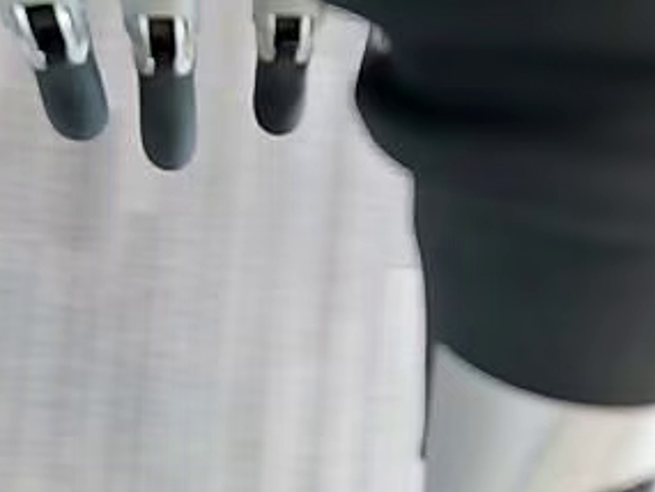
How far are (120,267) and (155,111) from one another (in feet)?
1.571

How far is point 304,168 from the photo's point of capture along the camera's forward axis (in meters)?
0.760

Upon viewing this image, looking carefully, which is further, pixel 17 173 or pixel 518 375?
pixel 17 173

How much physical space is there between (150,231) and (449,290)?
0.606m

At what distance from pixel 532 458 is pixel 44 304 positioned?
578 mm

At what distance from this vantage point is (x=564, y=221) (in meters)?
0.064

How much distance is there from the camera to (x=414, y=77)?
65mm

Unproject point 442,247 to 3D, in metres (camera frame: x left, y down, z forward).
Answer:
(-0.011, 0.000, 0.073)

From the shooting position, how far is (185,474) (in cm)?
66.3

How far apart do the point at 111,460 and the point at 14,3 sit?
553 millimetres

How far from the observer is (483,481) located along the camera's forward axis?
81 millimetres

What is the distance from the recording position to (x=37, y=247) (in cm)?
58.7

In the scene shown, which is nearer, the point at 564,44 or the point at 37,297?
the point at 564,44

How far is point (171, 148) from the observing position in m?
0.190

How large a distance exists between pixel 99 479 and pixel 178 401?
10.2cm

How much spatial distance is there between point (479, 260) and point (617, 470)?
2.8cm

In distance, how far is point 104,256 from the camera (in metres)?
0.623

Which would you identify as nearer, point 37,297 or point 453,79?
point 453,79

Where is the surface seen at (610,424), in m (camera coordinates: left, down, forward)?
(-0.028, 0.018, 0.073)

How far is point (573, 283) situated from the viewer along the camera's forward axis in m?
0.067

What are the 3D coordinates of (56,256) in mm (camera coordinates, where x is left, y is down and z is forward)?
(240, 8, 595)
